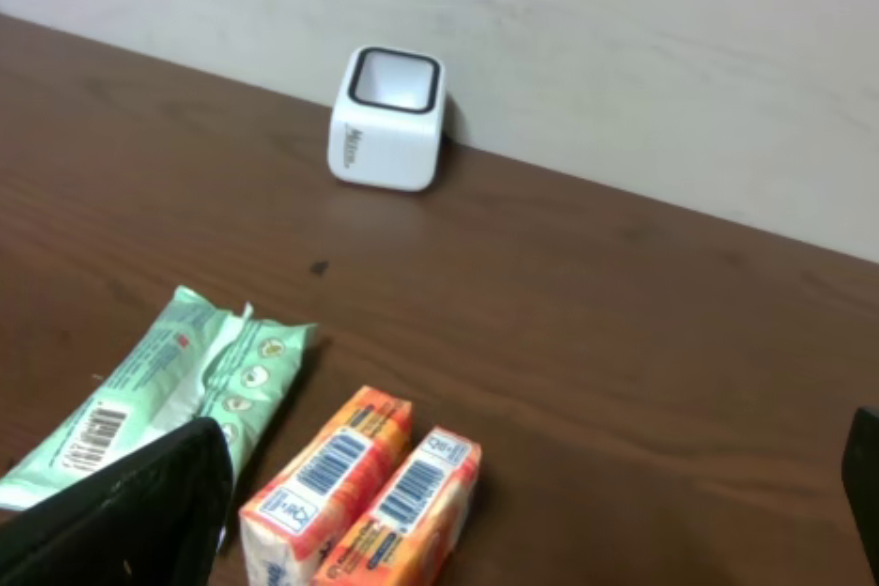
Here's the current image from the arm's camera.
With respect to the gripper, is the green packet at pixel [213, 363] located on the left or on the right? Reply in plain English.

To bring the tool in line with the green packet at pixel [213, 363], nudge it left.

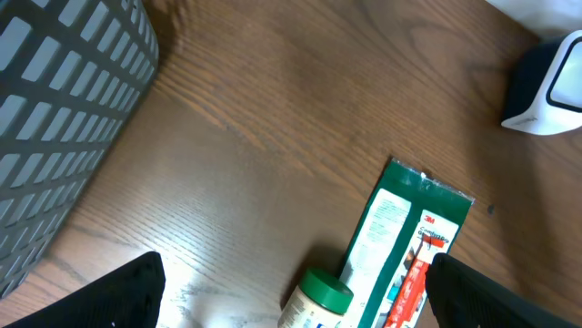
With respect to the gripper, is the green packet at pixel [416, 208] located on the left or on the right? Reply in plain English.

To bring the tool in line with the green packet at pixel [416, 208], nudge it right.

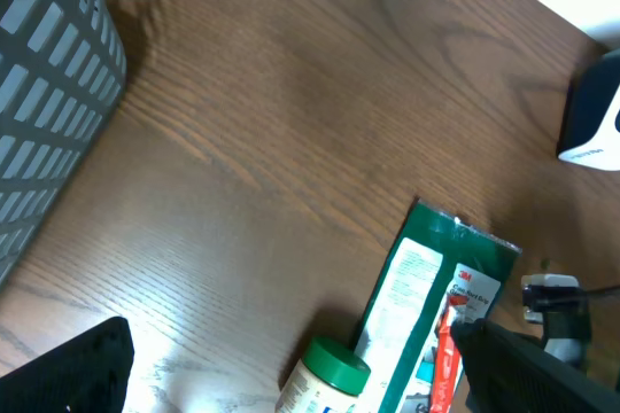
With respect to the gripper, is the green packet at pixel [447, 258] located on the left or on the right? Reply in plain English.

To bring the tool in line with the green packet at pixel [447, 258], nudge it right.

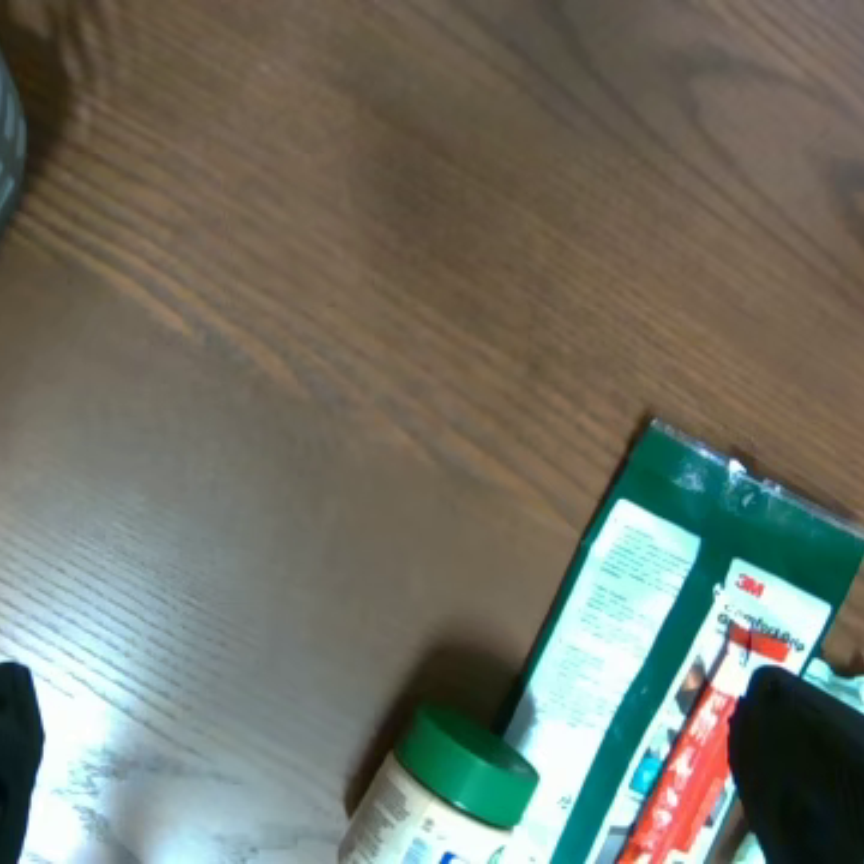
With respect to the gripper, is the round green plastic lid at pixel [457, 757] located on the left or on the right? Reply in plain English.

To bring the tool in line with the round green plastic lid at pixel [457, 757], nudge it right.

